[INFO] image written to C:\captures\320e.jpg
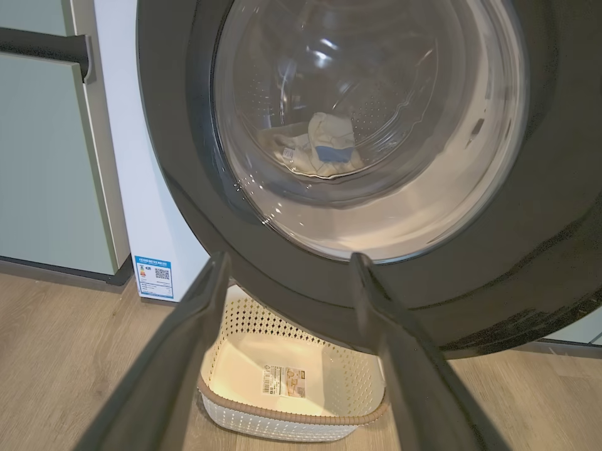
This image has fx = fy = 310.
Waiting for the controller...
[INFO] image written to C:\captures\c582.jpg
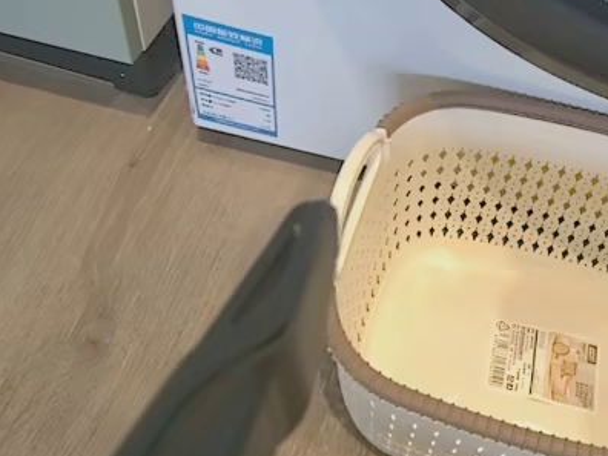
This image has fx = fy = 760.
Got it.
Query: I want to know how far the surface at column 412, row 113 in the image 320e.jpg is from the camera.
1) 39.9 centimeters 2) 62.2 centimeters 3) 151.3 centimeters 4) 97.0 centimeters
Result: 1
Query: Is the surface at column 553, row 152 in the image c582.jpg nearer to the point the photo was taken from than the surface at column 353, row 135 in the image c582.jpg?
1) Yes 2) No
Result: 1
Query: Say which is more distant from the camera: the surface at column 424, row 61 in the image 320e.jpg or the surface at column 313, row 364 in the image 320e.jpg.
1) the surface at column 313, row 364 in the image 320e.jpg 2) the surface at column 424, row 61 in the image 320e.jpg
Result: 1
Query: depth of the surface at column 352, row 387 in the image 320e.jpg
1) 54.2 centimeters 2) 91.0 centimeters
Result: 1
